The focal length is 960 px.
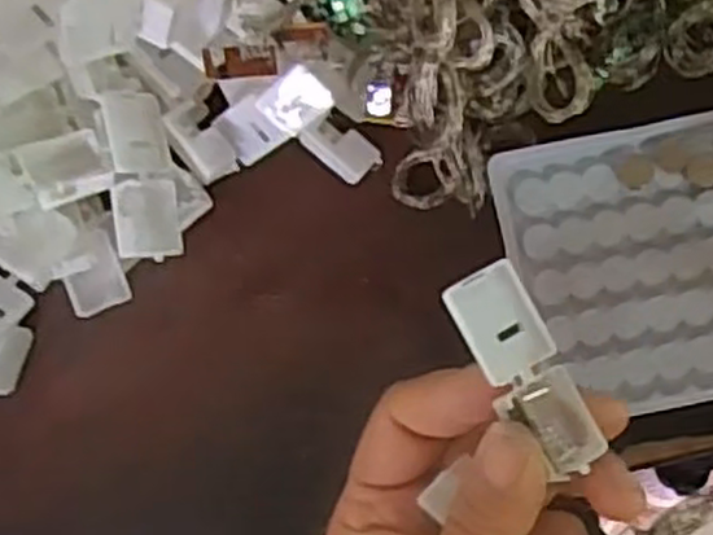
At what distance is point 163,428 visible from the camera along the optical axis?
0.356m

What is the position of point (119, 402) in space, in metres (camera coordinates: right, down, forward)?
(-0.083, 0.049, 0.359)

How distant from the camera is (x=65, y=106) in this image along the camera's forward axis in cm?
35.1

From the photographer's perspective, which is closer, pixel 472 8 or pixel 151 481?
pixel 472 8

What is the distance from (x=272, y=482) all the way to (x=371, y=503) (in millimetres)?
93

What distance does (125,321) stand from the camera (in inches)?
14.22

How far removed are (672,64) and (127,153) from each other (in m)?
0.183

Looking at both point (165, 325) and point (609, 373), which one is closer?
point (609, 373)

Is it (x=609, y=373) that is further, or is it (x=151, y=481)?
(x=151, y=481)

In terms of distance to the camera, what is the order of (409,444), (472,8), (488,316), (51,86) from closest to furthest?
(488,316) < (409,444) < (472,8) < (51,86)

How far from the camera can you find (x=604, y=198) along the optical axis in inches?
12.53

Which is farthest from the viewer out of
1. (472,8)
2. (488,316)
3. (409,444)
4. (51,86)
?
(51,86)

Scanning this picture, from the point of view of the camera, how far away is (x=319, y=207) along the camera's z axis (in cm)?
35.1

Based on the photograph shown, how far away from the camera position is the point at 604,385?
11.90 inches

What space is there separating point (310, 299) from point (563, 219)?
0.096m

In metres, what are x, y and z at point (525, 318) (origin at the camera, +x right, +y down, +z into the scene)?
(0.042, 0.013, 0.238)

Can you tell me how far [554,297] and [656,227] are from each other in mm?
41

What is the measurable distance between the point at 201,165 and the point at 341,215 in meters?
0.051

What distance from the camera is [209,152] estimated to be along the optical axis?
0.354m

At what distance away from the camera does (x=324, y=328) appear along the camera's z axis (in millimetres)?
353

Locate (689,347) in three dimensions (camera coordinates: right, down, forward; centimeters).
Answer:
(10.9, 2.6, 30.3)

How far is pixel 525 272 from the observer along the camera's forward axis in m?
0.317
